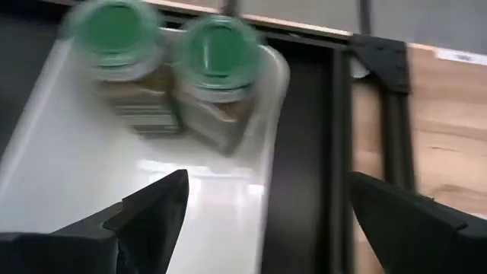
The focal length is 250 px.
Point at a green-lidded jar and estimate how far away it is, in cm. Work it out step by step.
Pixel: (217, 52)
Opposite edges: (218, 15), (218, 102)
Span in the image = 102 - 15 = 87 px
Actual span ≈ 4.6 cm
Depth = focal length × actual span / span in the image = 250 × 4.6 / 87 = 13.2 cm
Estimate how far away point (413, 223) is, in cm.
7.0
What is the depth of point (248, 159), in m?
0.220
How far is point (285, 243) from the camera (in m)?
0.200
